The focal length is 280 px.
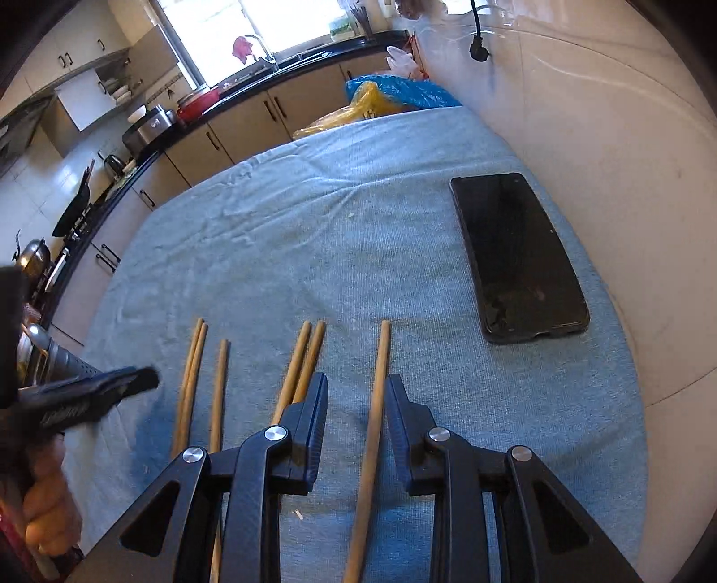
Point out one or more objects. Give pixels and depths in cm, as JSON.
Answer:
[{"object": "black phone", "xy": [516, 256], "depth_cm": 16.8}]

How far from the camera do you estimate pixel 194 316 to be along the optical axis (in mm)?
244

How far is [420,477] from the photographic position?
67 millimetres

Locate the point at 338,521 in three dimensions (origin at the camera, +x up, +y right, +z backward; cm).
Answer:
(-12.0, -0.9, -12.2)

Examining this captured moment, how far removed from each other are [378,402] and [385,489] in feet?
0.17

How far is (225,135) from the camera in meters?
1.13

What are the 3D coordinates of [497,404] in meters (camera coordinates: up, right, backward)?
(-0.053, 0.080, -0.132)

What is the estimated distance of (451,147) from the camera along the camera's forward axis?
27.0 cm

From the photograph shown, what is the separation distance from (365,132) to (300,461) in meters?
0.41

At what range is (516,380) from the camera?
135 millimetres

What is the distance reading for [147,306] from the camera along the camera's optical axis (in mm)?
290

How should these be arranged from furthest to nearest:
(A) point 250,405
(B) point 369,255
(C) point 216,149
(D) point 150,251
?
(C) point 216,149
(D) point 150,251
(B) point 369,255
(A) point 250,405

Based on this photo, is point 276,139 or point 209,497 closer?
point 209,497

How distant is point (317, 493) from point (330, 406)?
5.6cm

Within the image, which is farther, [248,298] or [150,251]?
[150,251]

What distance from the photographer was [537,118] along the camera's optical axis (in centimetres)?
27.0

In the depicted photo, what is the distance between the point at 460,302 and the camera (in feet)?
0.56

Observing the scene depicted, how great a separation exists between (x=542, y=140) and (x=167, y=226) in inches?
25.69
